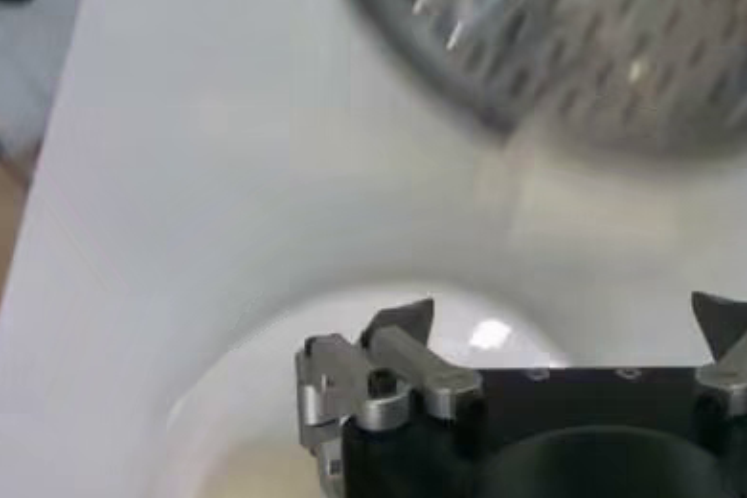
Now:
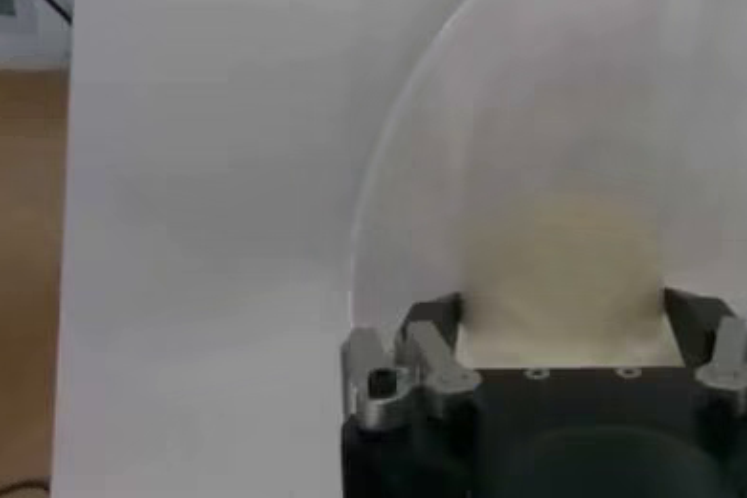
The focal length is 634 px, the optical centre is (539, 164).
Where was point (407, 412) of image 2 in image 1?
on the gripper
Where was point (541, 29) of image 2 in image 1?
[274, 358]
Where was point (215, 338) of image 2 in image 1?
out of view
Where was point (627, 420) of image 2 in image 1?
on the gripper
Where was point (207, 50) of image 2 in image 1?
[76, 345]
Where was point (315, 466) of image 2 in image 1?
out of view
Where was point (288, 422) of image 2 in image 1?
out of view
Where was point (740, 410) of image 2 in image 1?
on the gripper
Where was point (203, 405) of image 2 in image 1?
out of view
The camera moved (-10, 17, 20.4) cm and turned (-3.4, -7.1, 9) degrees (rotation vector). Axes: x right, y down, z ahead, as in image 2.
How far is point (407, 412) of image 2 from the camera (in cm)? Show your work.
Match in image 1: it moves with the camera, so can't triangulate
Estimated depth ≈ 14.5 cm
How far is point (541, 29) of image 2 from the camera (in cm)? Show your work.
Match in image 1: (274, 358)
Lens distortion: small
Corrected for the turn = (274, 358) rotated by (3.4, 7.1, -9) degrees = (394, 342)
Parallax in y = 342 - 29 = 313 px
Pixels from centre = 342 - 164 = 178 px
Depth = (focal length * move down - pixels from centre * move ahead) / parallax = (634 * 17 - 178 * 20.4) / 313 = (10778 - 3631.2) / 313 = 7146.8 / 313 = 22.8 cm
